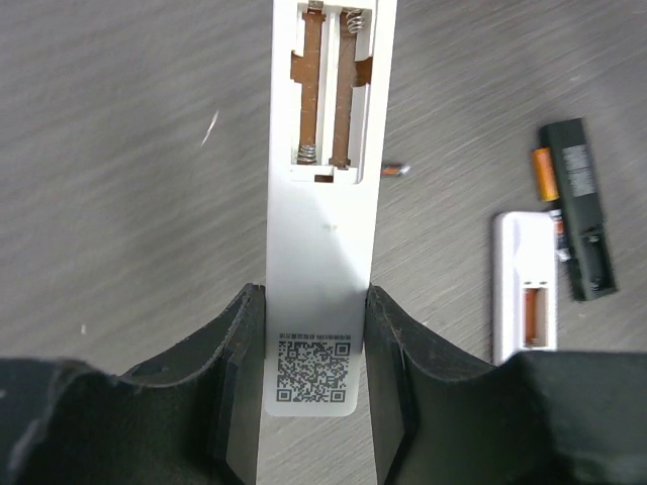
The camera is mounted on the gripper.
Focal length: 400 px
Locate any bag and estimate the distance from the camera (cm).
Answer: Not found.
white remote visible? Reply YES or NO.
Answer: YES.
The spot at pixel [235, 29] from the spot at pixel [359, 325], distance? I need it in cm. Roughly is fine. Just the number.
Answer: 24
The spot at pixel [191, 181] — depth? I need it in cm. Roughly is fine. Just the number.
Answer: 27
